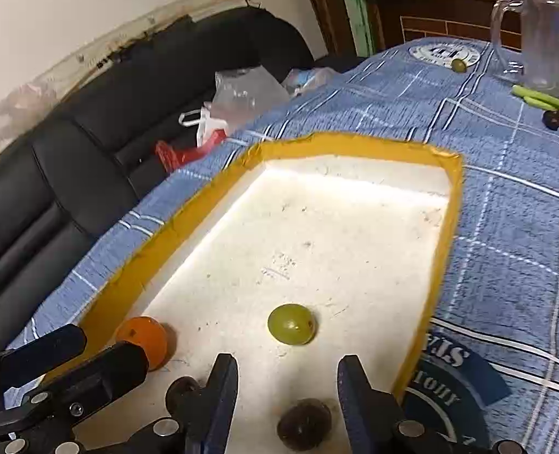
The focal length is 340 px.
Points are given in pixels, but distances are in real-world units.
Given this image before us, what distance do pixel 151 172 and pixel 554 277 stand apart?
0.94m

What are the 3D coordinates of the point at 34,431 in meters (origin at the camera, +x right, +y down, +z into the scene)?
(-0.074, 0.057, 0.066)

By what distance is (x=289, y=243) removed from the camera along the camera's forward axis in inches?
9.80

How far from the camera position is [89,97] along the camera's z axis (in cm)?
84.6

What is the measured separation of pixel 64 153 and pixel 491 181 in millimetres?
966

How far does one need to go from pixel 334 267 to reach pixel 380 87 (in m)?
0.30

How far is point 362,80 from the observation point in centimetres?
44.0

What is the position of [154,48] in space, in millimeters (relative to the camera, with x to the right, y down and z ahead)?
(-412, -614, 962)

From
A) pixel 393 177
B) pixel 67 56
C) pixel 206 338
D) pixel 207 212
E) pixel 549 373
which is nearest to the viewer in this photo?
pixel 549 373

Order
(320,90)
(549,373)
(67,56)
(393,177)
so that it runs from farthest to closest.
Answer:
1. (67,56)
2. (320,90)
3. (393,177)
4. (549,373)

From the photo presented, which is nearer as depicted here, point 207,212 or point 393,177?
point 393,177

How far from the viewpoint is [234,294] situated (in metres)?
0.23

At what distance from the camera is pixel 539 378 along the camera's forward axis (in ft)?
0.41

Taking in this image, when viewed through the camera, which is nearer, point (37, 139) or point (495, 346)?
point (495, 346)

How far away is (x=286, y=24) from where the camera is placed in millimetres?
1178

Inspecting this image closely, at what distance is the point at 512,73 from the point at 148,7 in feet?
3.91

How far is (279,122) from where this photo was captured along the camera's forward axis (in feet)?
1.24

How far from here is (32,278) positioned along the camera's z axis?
2.450 feet

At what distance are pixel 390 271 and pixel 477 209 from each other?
92 mm

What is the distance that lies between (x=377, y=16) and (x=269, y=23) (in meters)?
0.41

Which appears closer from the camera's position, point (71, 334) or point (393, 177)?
point (71, 334)

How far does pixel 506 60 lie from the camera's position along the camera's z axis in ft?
1.11

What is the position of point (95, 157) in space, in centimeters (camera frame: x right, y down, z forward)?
(-51.6, -21.3, 83.9)
